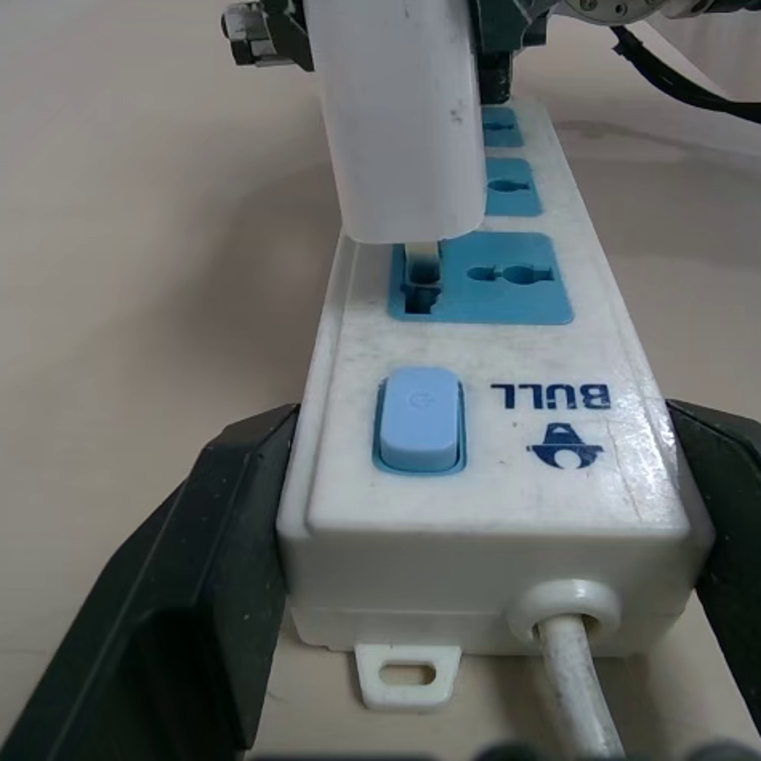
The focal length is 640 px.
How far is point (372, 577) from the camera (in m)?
0.08
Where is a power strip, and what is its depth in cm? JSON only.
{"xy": [569, 513], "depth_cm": 8.1}
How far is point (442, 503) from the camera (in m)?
0.08
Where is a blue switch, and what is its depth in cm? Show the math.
Position in the image: (420, 417)
Edge pixels: (377, 420), (462, 420)
Size in pixels = 462 − 377 = 85 px
Actual size ≈ 1.2 cm
Distance = focal length × actual size ÷ size in pixels = 640 × 1.2 ÷ 85 = 9.0 cm
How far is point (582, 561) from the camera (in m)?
0.08
